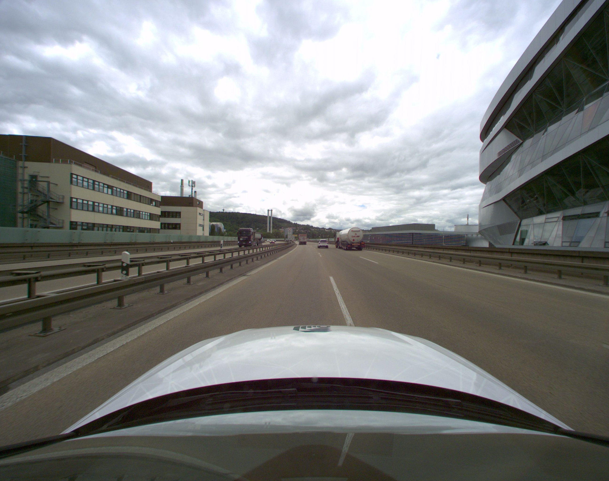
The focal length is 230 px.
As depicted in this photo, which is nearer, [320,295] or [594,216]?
[320,295]

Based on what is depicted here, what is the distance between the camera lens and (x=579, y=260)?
28.4 feet

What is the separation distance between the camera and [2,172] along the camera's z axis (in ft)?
121

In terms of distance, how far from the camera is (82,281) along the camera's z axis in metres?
7.31

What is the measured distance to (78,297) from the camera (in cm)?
378

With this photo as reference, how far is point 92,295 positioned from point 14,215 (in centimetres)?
5810

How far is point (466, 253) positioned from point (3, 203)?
6443 cm

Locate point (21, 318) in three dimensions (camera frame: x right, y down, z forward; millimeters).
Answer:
(-3775, 1022, 2991)

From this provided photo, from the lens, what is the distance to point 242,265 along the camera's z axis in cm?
1285

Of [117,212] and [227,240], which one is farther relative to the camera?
[117,212]

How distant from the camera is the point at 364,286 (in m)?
7.53

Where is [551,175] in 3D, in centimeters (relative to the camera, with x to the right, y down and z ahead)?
(3456, -893, 3243)

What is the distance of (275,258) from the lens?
1946 cm

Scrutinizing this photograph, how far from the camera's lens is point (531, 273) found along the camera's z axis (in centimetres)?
960

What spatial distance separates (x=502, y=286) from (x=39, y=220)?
62.4 meters

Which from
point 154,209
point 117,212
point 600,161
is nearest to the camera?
point 600,161

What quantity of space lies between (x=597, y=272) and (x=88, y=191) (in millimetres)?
64268

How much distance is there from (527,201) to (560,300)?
150ft

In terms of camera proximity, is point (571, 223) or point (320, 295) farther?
point (571, 223)

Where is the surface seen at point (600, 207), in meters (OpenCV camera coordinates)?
(34.96, -3.76, 27.30)

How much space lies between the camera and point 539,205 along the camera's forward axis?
1432 inches

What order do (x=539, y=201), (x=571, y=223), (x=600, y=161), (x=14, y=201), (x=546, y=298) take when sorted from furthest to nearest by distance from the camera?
(x=14, y=201) > (x=539, y=201) > (x=571, y=223) > (x=600, y=161) > (x=546, y=298)

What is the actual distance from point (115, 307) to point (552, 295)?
10.7 m
